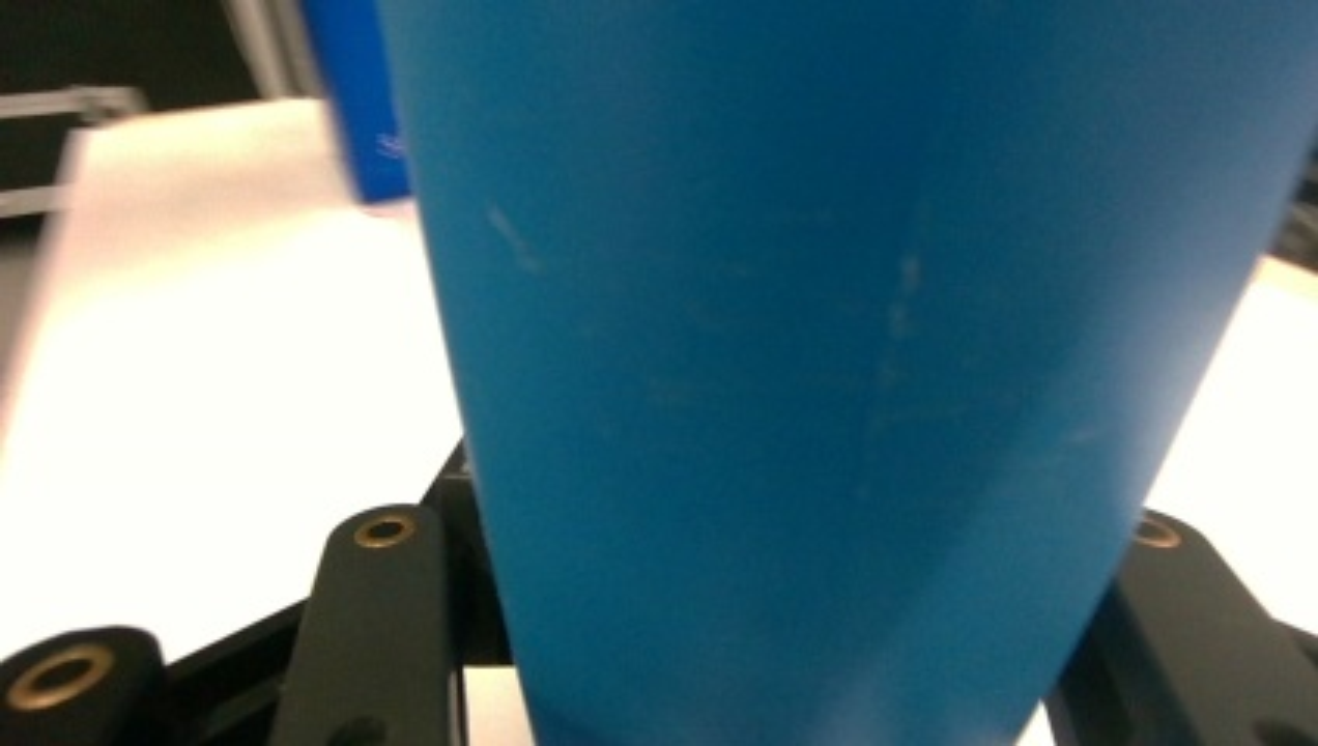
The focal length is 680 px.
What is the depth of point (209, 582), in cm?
18.3
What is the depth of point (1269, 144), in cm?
3.7
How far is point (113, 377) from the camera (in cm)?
25.0
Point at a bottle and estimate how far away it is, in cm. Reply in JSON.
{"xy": [840, 343], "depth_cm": 4.0}
